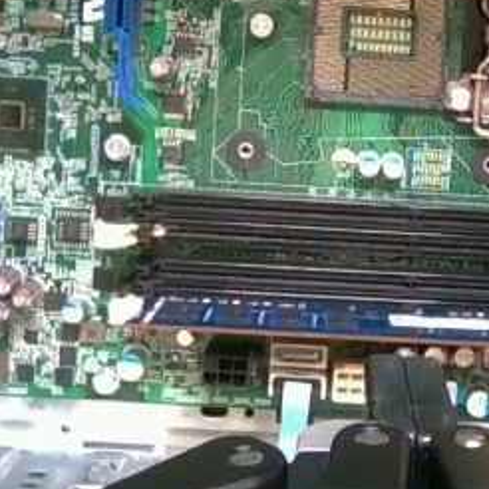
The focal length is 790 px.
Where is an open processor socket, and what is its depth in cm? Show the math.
Pixel: (374, 32)
Endpoints: (312, 31), (447, 40)
Size in the image = √((447 - 312)² + (40 - 31)²) = 135 px
Physical size ≈ 4.1 cm
Depth = focal length × physical size / size in the image = 790 × 4.1 / 135 = 24.0 cm
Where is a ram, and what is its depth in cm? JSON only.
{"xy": [366, 319], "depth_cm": 23.1}
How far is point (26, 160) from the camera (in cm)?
24.0
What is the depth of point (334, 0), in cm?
23.9
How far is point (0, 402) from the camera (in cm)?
25.5
